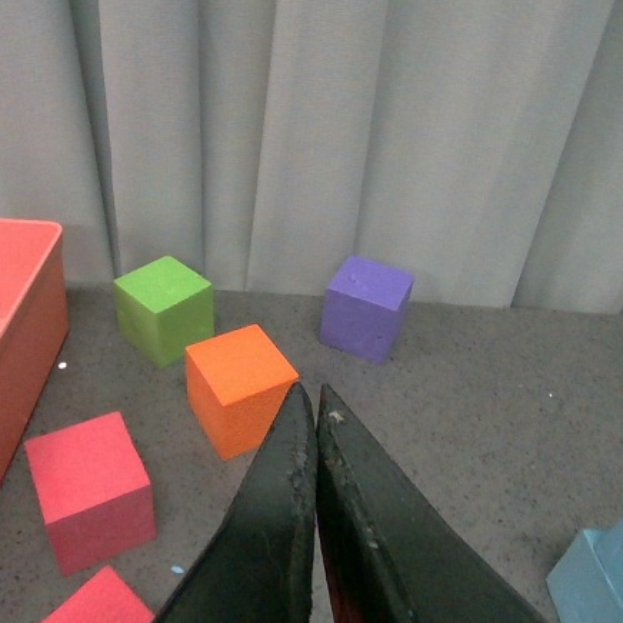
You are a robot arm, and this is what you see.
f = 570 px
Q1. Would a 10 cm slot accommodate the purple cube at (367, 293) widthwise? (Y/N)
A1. Y.

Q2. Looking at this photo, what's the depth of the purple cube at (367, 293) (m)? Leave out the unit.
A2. 0.476

